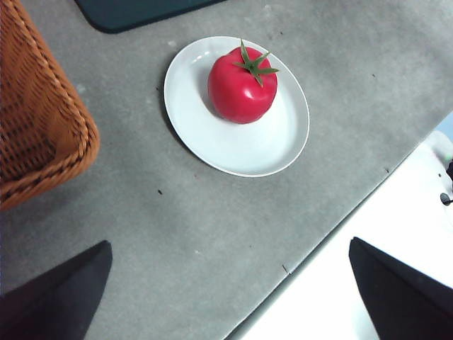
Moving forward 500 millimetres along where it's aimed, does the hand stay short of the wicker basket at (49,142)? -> No.
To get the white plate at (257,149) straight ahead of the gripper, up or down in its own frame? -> down
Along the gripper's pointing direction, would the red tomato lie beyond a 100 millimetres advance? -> Yes.
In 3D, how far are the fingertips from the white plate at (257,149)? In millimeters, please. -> 277
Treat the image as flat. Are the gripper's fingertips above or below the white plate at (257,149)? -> Below.
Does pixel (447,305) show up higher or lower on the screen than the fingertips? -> Lower.
